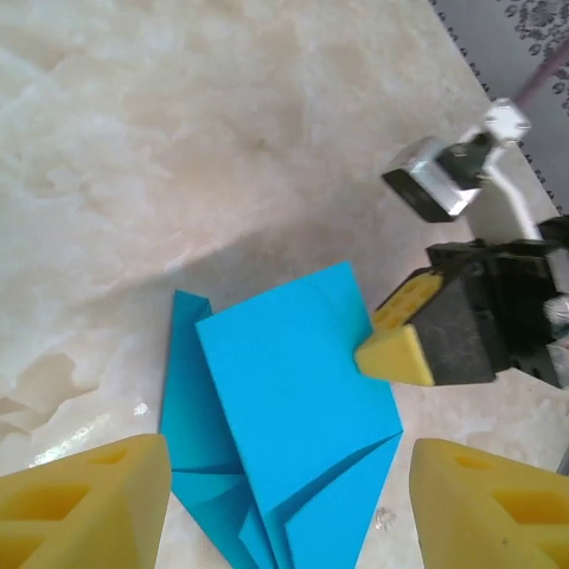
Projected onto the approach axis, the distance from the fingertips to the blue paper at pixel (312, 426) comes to 102 millimetres.
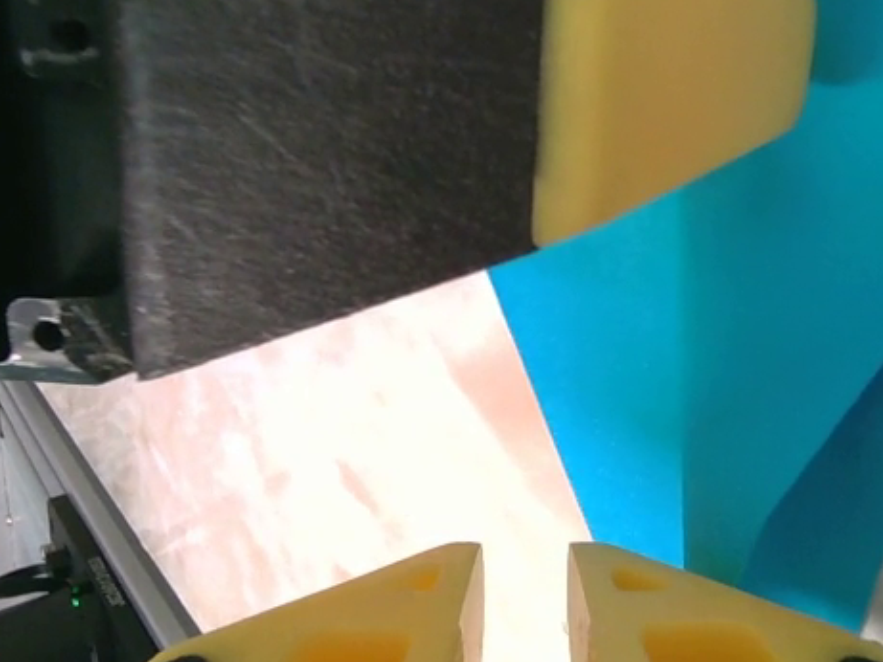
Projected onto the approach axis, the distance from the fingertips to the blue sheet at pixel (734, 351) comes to 19 millimetres.
